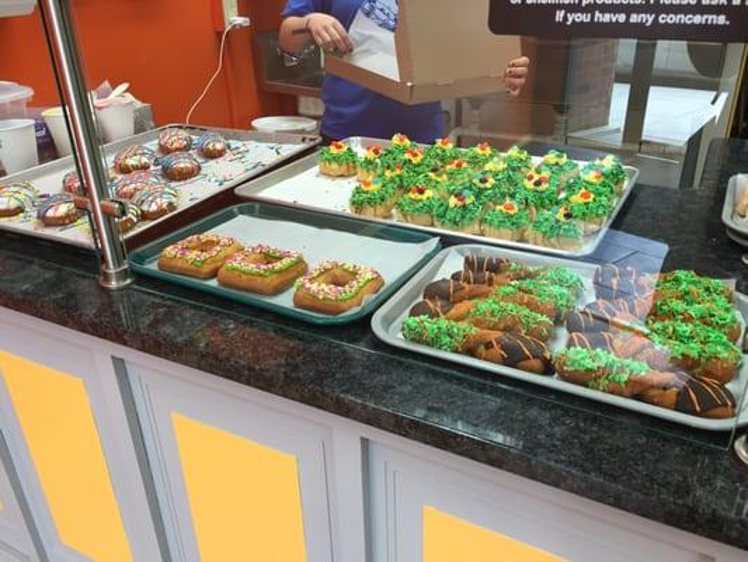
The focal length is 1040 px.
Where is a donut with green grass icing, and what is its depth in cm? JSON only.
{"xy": [439, 333], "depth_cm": 131.6}
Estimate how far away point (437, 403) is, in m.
1.256
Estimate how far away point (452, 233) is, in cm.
157.6
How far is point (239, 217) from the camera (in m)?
1.695
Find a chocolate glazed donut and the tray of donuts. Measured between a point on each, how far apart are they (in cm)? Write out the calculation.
Chocolate glazed donut: pixel (693, 396), depth ≈ 120.3 cm
Tray of donuts: pixel (288, 262), depth ≈ 148.8 cm
Offset in the image plane ≈ 51.9 cm
Depth offset = 148.8 − 120.3 = 28.5 cm
Distance = √(offset in the image plane² + depth offset²) = √(51.9² + 28.5²) = 59.2 cm
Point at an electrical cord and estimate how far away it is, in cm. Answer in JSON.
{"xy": [215, 73], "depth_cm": 308.7}
